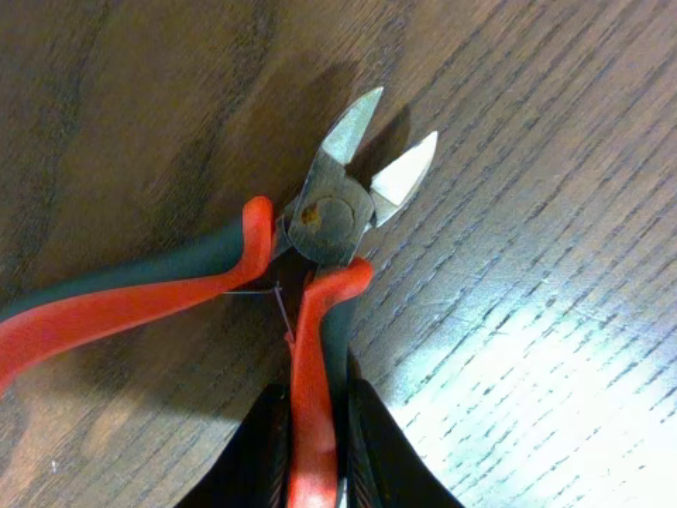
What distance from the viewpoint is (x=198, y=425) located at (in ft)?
0.32

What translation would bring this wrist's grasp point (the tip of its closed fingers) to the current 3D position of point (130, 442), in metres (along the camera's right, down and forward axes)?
(-0.039, 0.007, 0.003)

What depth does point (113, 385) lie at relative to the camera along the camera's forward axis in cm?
9.4

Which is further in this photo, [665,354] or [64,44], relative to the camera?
[665,354]

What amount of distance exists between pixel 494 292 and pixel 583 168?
0.03 metres

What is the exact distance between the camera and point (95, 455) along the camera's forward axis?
0.10 meters

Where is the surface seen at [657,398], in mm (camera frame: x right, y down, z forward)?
(67, 30, 100)

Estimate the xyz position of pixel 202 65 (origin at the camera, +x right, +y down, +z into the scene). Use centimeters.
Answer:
(-2.3, -3.2, 7.6)

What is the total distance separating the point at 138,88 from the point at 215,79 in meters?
0.01

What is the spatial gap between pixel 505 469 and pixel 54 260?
0.10m

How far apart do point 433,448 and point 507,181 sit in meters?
0.06

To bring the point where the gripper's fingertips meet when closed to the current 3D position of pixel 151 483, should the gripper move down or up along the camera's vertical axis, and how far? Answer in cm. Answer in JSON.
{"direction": "down", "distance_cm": 1.8}

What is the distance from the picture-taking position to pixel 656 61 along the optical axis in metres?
0.08

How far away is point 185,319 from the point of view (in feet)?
0.29

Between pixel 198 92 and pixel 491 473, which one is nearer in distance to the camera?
pixel 198 92

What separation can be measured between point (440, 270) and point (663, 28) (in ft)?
0.18

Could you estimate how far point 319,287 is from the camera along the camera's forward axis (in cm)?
8.4

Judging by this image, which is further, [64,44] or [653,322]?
[653,322]

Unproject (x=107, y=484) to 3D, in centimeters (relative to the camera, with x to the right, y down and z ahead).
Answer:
(-5.3, 5.3, 10.1)

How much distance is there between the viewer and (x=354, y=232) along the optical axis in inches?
3.18

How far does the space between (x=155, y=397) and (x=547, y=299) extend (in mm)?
83

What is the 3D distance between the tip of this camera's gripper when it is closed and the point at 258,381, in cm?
1.3

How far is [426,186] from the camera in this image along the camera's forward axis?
0.08 metres

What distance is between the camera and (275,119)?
0.08 metres

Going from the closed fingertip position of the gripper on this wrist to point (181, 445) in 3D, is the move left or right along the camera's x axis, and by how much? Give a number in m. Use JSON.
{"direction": "left", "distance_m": 0.028}
